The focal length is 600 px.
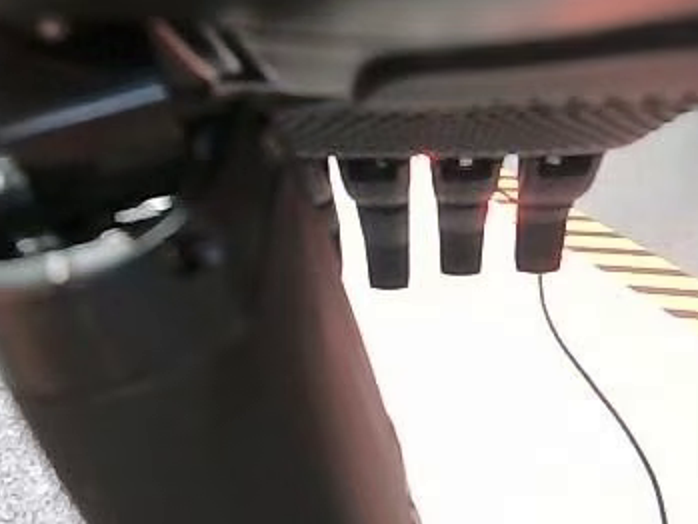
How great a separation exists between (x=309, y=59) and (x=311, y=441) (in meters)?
0.036

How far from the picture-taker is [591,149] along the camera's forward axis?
7.7 cm

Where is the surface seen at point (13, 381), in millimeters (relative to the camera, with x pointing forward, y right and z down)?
(53, -28, 10)

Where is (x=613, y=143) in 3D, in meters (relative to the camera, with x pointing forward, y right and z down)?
(0.075, 0.033, -0.015)

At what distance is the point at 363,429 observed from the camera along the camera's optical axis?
6.7cm

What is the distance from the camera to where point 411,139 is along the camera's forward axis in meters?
0.073

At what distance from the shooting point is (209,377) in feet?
0.174

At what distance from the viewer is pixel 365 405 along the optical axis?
6.8 cm

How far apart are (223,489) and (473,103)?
0.045 metres

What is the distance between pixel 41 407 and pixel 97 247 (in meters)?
0.015

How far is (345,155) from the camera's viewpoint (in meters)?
0.076

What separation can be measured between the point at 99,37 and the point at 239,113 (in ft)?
0.041

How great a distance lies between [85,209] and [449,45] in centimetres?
3.6

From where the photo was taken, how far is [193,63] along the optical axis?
0.057m

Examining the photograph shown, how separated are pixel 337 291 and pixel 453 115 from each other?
2.3cm

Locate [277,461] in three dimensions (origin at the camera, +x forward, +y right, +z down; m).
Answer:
(0.059, -0.007, 0.019)

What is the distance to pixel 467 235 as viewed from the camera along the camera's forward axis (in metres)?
0.143

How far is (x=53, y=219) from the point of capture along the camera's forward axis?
0.060 meters
